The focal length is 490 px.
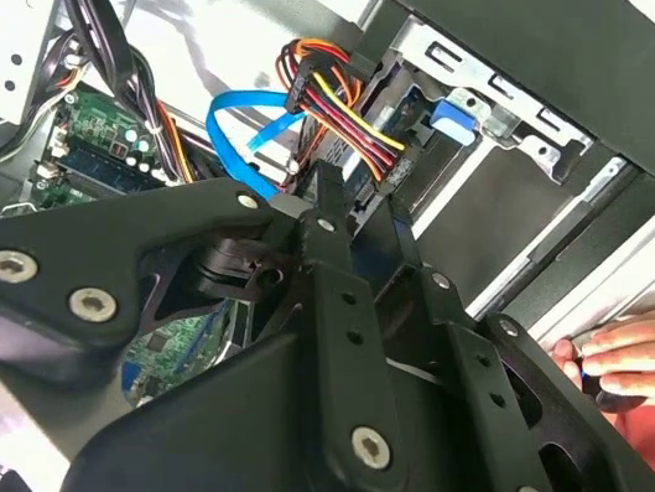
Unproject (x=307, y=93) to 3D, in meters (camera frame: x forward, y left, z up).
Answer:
(0.187, 0.008, 0.059)

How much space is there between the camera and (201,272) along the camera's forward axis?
11.2 cm

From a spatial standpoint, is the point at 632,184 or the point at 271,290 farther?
the point at 632,184

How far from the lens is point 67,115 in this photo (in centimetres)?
31.7

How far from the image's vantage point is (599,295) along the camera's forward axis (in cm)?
44.2

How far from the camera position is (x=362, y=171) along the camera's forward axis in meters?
0.203

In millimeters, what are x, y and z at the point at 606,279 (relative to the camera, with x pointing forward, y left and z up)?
(432, -245, -29)

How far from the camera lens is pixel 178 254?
0.318 feet

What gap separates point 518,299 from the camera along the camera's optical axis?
0.209 m

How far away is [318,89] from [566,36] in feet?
0.277

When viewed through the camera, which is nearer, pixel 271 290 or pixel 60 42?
pixel 271 290

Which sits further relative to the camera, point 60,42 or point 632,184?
point 60,42

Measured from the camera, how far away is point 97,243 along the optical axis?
0.079 meters

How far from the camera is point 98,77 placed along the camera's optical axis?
0.313m

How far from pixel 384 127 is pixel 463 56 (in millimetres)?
44

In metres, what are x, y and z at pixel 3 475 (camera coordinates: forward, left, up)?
(0.338, 0.225, -0.159)

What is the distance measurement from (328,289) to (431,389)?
0.091ft

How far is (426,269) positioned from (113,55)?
15.9 cm

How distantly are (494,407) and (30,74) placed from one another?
174mm

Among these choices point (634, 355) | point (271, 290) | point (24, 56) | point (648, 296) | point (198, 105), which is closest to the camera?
point (271, 290)

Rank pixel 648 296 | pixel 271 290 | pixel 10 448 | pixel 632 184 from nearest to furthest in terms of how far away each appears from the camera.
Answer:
pixel 10 448
pixel 271 290
pixel 632 184
pixel 648 296

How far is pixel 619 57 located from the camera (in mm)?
155

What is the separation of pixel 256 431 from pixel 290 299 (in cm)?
3.7
